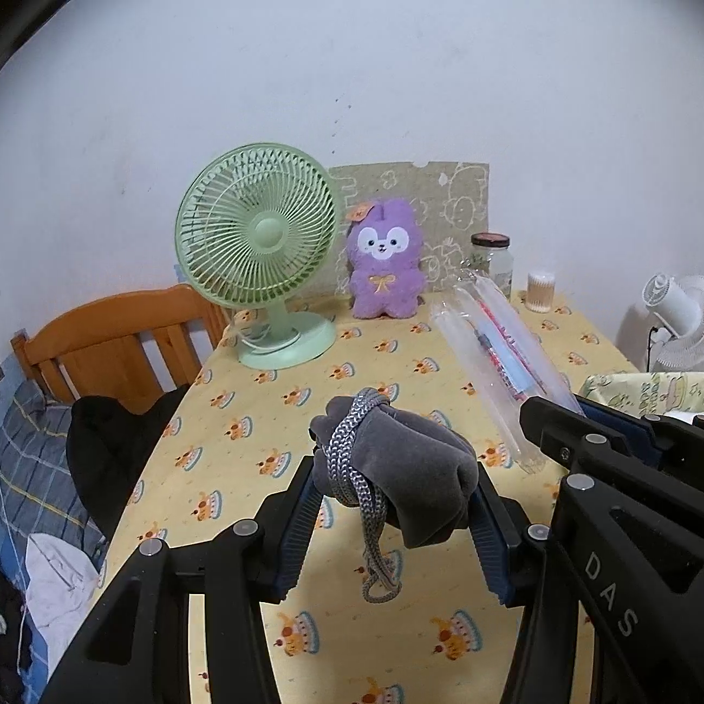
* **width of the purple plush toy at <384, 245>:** 12.4 centimetres
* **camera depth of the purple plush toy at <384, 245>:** 55.6 centimetres
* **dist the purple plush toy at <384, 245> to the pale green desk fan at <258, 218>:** 26.9 centimetres
